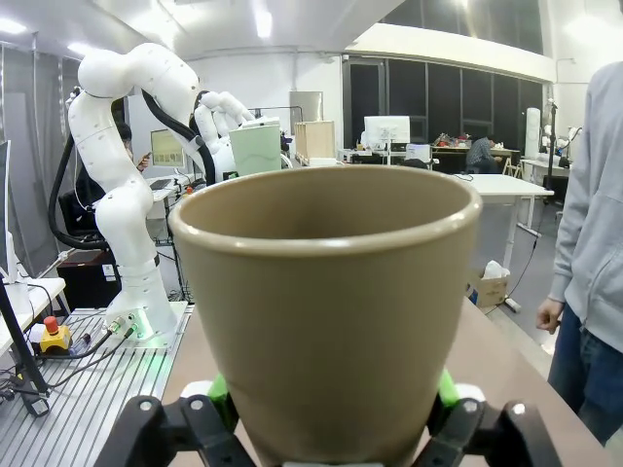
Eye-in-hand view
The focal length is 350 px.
Pixel column 462, row 218 or pixel column 464, row 358: which one is farther away from the camera? Reply in plain English.
Answer:
The farther one is pixel column 464, row 358.
Pixel column 30, row 259 or pixel column 499, row 53: which one is farther away from the camera? Reply in plain English.
Answer:
The farther one is pixel column 499, row 53.
Pixel column 134, row 417 or pixel column 228, row 64: which one is farther away from the camera? Reply in plain English.
Answer:
The farther one is pixel column 228, row 64.
dist pixel column 30, row 259 to pixel column 464, row 358? Reply in plain English.
Answer:
Roughly 4.39 meters.
